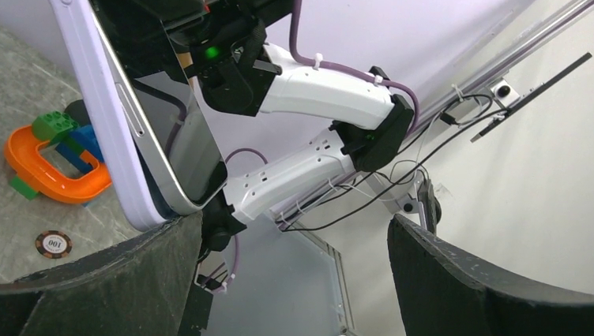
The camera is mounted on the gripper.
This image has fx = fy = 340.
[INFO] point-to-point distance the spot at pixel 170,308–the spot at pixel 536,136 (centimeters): 125
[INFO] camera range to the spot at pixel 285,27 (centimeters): 67
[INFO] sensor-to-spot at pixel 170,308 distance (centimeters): 12
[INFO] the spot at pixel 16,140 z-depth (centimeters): 45
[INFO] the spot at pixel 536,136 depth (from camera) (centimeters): 105
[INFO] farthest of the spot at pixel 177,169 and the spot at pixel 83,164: spot at pixel 83,164
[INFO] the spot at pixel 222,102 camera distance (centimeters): 33
